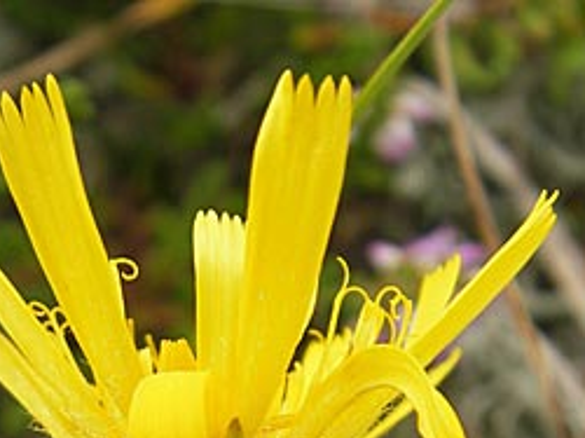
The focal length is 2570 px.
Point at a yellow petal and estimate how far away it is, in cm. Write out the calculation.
Location: (288, 233)
Edges: (246, 429), (307, 78)
Span in pixels = √((307 − 246)² + (429 − 78)²) = 356 px
Actual span ≈ 1.6 cm
Distance = focal length × actual span / span in pixels = 2570 × 1.6 / 356 = 11.6 cm
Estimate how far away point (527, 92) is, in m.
0.22
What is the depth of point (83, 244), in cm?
12.2
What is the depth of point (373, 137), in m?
0.20
